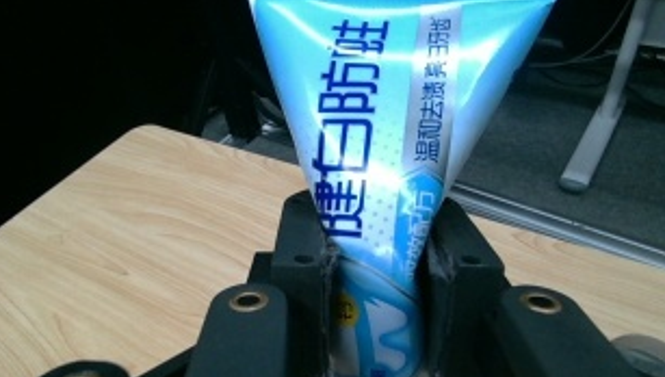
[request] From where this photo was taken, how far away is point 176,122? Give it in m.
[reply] around 1.349 m
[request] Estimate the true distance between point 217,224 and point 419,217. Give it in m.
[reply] around 0.359 m
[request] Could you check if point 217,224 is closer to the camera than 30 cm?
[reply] no
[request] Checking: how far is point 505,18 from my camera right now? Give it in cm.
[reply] around 8.5 cm
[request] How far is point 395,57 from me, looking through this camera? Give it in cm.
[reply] around 8.6 cm
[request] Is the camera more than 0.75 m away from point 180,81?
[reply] yes
